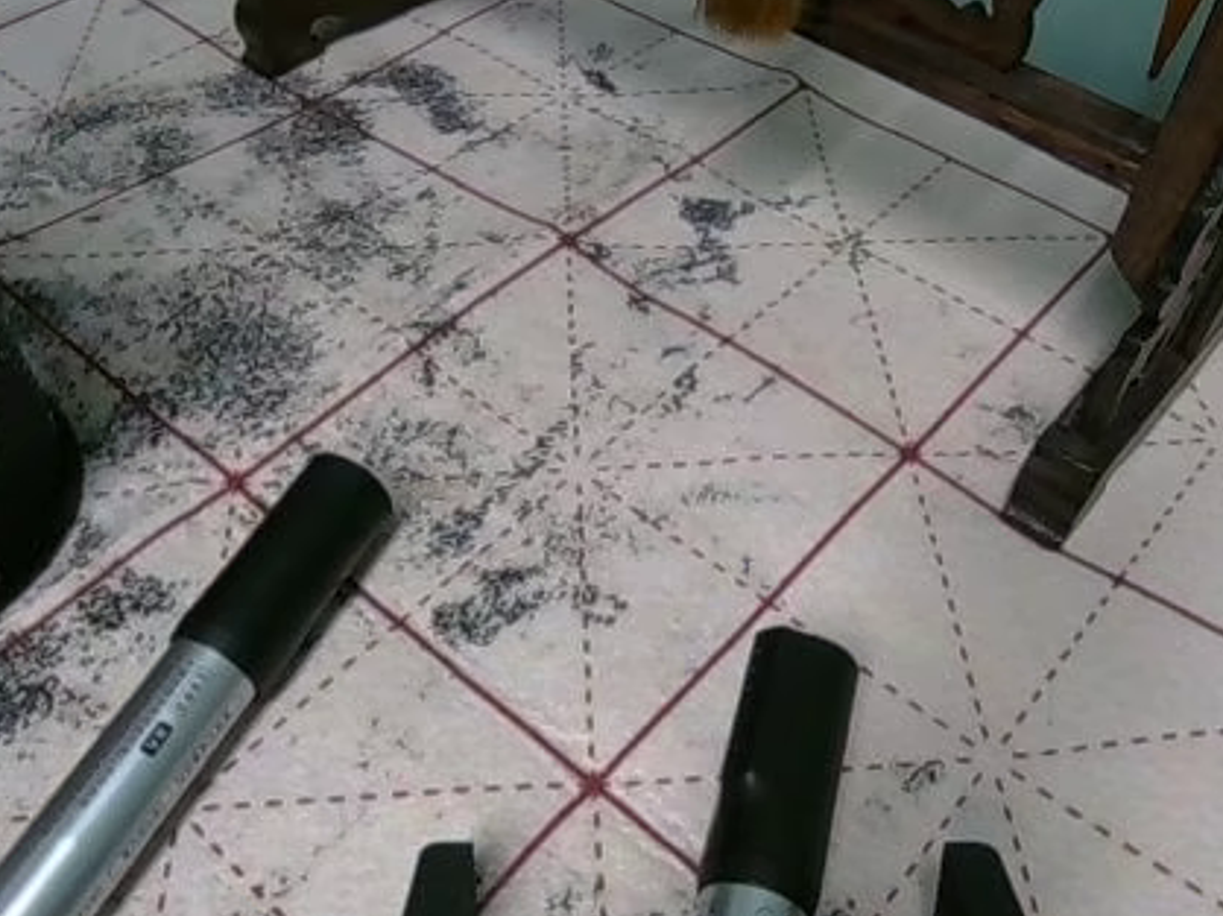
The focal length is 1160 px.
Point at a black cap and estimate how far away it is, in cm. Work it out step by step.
Location: (768, 838)
Endpoints: (728, 756), (836, 780)
Apparent size = √((836 - 728)² + (780 - 756)²) = 111 px
Physical size ≈ 1.8 cm
Depth = focal length × physical size / apparent size = 1160 × 1.8 / 111 = 18.8 cm
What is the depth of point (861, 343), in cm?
27.2
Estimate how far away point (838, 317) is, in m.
0.277
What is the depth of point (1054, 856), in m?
0.196
